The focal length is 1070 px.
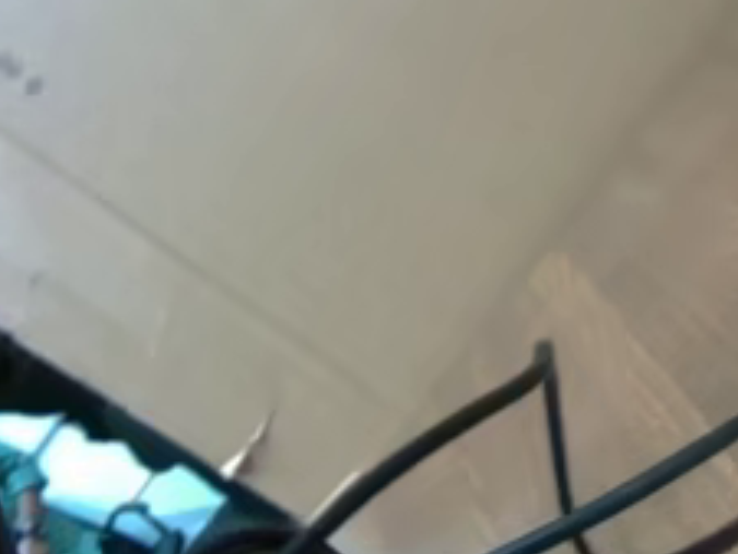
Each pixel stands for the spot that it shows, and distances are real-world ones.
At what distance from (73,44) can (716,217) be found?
22.66 inches

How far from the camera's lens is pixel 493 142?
1021 millimetres

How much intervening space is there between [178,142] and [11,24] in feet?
0.513

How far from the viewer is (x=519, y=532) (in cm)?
67.0

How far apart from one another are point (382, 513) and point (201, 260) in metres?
0.286

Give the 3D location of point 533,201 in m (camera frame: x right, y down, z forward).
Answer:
(0.160, -0.073, 1.034)

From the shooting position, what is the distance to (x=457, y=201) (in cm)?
103.4

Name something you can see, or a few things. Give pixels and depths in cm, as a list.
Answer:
- cardboard (336, 80): 100.7 cm

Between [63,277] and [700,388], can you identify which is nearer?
[700,388]

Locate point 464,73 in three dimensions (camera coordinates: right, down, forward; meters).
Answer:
(0.091, -0.187, 1.006)

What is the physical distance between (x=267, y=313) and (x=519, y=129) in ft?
0.965

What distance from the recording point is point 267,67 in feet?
3.288

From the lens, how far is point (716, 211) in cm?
72.2

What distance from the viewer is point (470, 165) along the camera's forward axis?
1.025m

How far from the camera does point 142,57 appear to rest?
998mm

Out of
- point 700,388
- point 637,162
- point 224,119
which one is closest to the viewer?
point 700,388

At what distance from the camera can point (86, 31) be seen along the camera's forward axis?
3.258 feet

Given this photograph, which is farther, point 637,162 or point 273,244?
point 273,244
